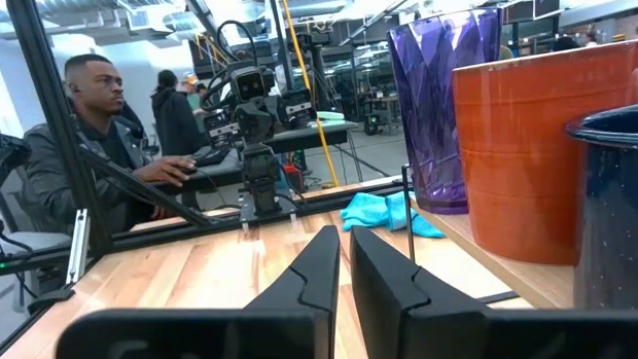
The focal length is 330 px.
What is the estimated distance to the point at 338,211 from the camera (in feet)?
2.557

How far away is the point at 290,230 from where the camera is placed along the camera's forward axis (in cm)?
70.8

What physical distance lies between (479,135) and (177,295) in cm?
50.1

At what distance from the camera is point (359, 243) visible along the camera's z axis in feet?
0.300

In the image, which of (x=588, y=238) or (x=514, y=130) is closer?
(x=588, y=238)

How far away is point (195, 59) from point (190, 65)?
10.2 cm

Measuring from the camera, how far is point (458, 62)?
0.257 m

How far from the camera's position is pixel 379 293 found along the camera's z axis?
7.5cm

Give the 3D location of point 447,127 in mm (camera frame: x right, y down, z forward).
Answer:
(99, -41, 261)

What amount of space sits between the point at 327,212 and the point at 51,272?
614 millimetres

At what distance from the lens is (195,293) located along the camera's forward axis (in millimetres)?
521

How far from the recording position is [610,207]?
0.115 meters

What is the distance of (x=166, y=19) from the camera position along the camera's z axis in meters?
4.297

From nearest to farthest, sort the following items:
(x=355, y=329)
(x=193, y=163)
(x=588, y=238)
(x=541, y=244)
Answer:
1. (x=588, y=238)
2. (x=541, y=244)
3. (x=355, y=329)
4. (x=193, y=163)

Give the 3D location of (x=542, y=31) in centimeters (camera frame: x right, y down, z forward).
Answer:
(280.3, -185.6, 419.1)

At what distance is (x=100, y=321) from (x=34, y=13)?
2.669ft

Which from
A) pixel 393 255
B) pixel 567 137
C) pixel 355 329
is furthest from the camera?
pixel 355 329

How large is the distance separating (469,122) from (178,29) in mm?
4987

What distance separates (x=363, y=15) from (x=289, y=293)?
5.234 meters

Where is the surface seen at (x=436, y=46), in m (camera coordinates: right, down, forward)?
(0.090, -0.102, 0.258)

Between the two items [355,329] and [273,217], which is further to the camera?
[273,217]

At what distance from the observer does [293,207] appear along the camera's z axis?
76.8cm

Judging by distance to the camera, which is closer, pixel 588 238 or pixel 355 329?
pixel 588 238
